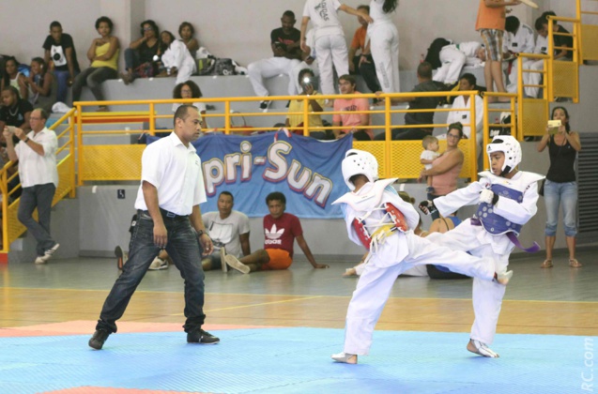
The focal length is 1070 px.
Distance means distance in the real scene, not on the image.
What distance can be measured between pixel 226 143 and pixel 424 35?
6.01m

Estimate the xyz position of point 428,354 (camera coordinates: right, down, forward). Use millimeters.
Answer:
(1079, 1310, 8898)

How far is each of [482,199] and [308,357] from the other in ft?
6.45

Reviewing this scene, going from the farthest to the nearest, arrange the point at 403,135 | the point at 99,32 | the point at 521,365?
the point at 99,32, the point at 403,135, the point at 521,365

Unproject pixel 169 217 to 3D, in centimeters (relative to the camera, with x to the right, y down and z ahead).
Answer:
(-114, 18, 943)

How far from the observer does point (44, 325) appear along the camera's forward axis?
11.2m

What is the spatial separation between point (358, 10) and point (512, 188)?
1300 centimetres

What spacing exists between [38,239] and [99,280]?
338 centimetres

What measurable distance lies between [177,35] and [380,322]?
642 inches

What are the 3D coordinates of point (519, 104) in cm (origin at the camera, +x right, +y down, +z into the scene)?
(383, -161, 1856)

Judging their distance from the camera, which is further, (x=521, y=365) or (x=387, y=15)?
(x=387, y=15)

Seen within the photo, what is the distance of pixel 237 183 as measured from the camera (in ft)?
64.3

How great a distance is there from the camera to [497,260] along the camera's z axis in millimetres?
8969

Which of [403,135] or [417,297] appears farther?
[403,135]

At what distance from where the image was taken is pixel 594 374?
776 cm

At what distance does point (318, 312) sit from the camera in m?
12.0

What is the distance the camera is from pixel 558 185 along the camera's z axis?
55.6ft

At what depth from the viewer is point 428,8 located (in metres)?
23.3

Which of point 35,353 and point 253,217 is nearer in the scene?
point 35,353

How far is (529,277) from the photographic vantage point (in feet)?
50.6

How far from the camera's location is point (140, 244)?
30.8ft

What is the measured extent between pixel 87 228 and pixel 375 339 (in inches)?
482

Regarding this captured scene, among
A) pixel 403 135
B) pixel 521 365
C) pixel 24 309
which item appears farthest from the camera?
pixel 403 135
